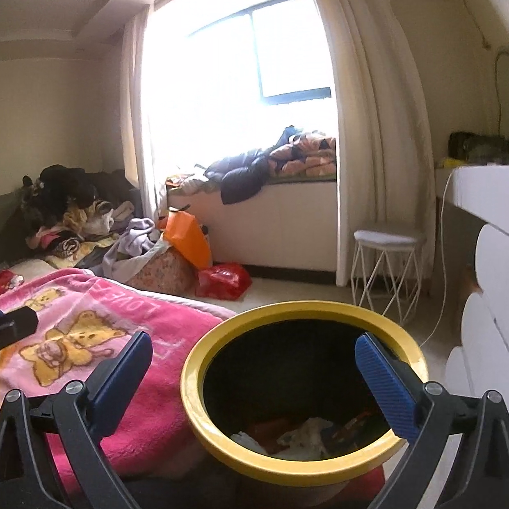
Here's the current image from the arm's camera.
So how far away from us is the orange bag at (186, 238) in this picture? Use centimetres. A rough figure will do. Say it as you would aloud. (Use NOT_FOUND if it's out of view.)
One hundred fifty-nine centimetres.
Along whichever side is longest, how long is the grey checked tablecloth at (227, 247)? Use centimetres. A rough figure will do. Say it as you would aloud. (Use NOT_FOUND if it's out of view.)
NOT_FOUND
